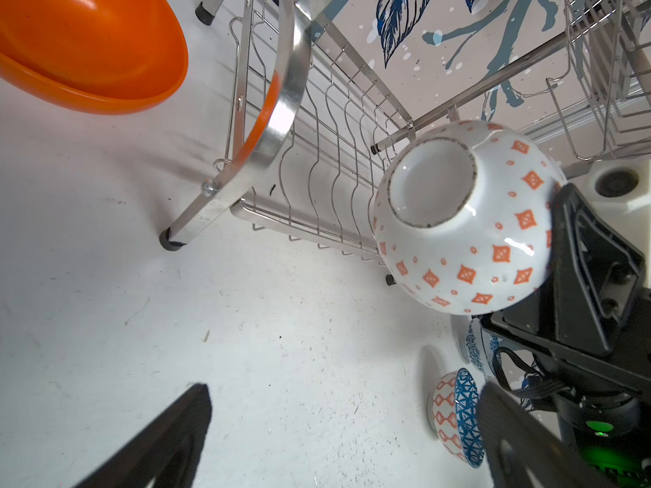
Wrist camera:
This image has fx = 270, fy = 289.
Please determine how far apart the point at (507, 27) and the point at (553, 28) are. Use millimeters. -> 87mm
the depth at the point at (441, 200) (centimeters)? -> 13.3cm
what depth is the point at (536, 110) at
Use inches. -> 25.8in
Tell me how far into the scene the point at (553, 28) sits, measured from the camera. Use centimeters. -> 47.7cm
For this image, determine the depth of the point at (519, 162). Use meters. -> 0.127m
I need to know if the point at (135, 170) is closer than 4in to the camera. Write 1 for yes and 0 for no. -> 0
